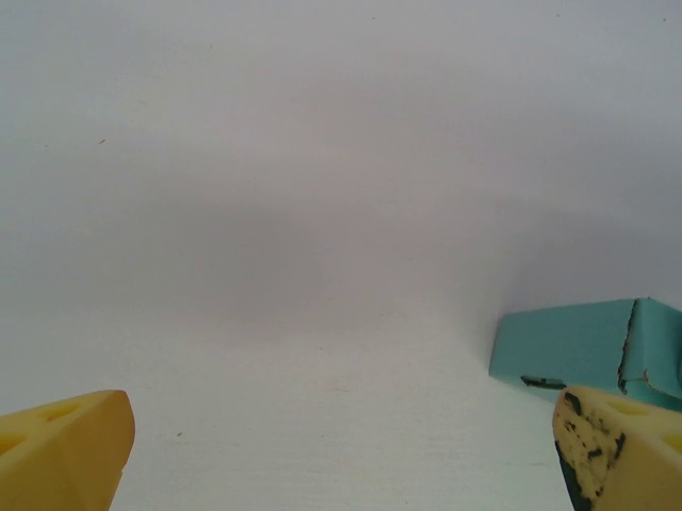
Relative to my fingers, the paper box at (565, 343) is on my right.
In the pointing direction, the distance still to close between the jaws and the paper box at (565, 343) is 4 in.
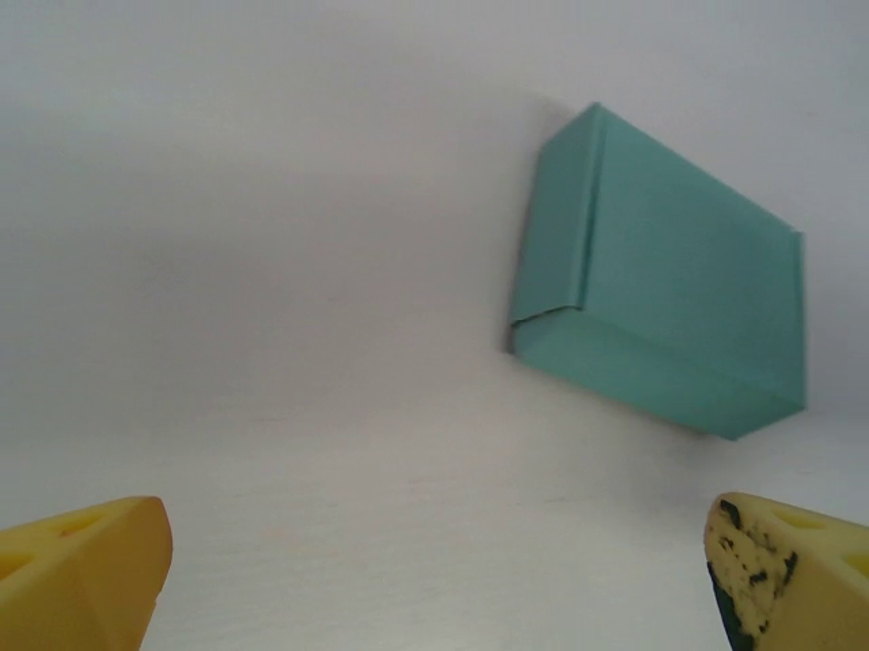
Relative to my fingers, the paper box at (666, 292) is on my right.
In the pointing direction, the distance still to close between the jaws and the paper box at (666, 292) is 5 in.
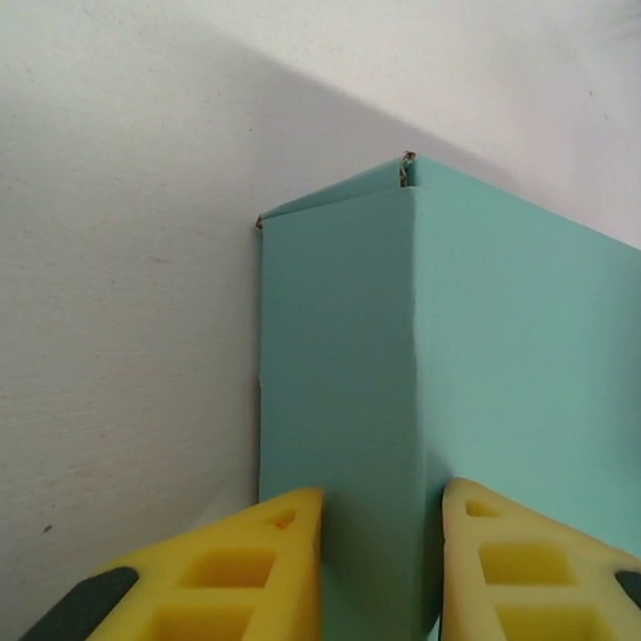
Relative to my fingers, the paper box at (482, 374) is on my right.
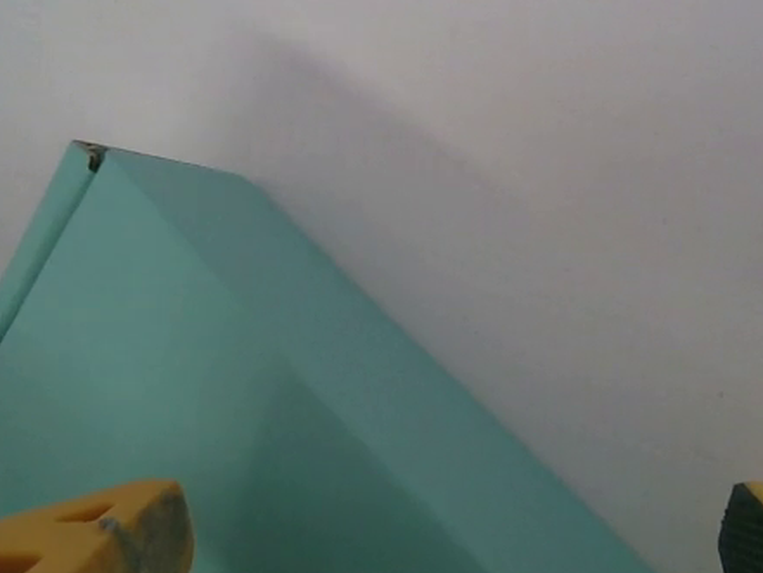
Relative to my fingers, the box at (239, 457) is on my left.
